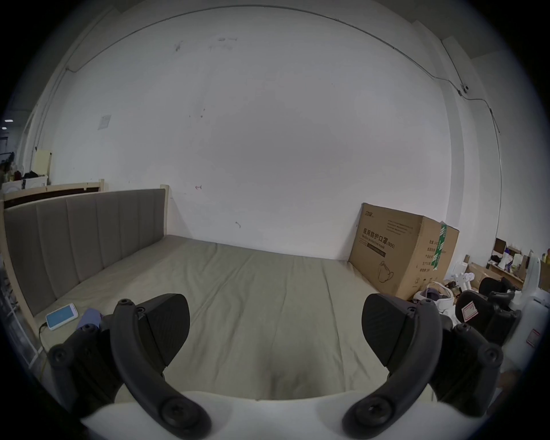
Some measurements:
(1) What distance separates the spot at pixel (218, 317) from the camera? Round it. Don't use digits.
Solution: Forty-seven centimetres
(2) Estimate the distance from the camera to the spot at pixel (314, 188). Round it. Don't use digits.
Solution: One hundred fourteen centimetres
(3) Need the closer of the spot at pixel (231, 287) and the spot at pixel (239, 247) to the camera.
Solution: The spot at pixel (231, 287)
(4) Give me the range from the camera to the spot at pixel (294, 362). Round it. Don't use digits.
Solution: Thirty-four centimetres
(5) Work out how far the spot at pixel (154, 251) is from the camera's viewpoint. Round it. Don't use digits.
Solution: Seventy-nine centimetres
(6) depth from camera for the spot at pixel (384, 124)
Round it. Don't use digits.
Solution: One hundred six centimetres
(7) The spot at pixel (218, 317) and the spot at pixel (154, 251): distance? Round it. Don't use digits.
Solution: Sixty-three centimetres
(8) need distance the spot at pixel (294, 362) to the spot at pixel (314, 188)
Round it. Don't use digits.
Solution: One hundred five centimetres
